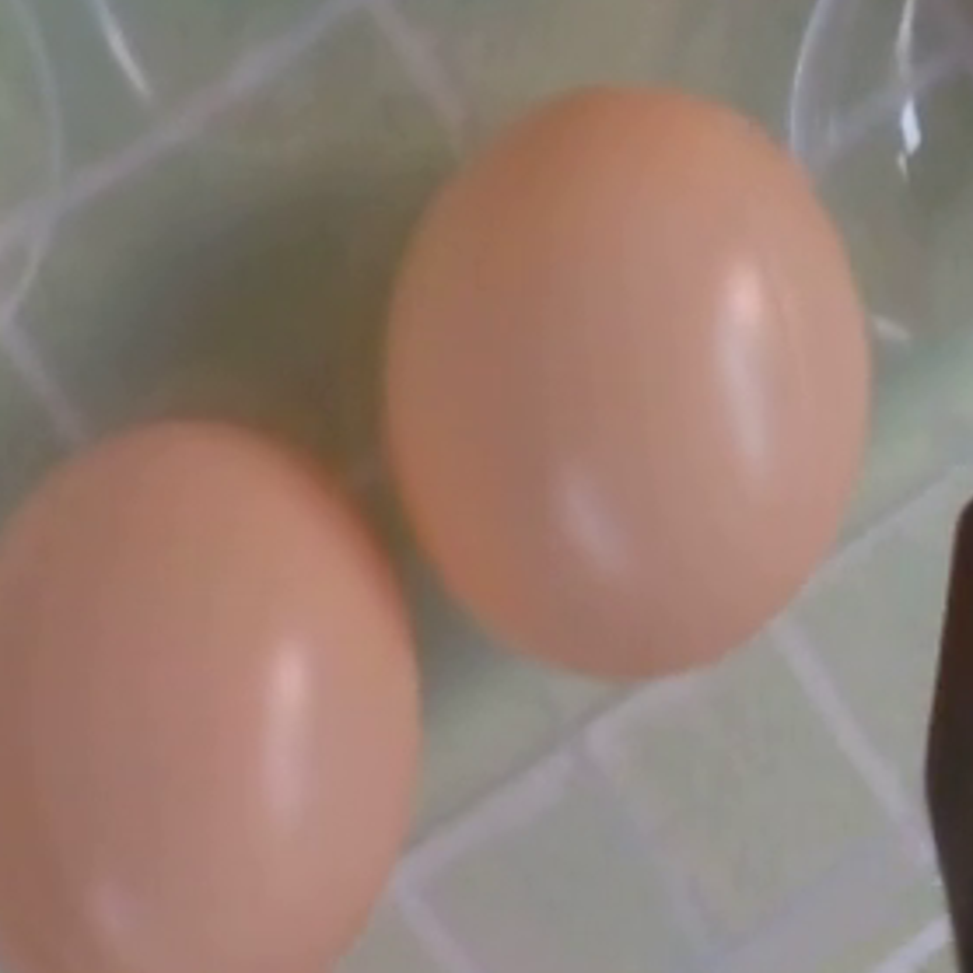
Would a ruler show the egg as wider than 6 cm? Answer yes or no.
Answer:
No.
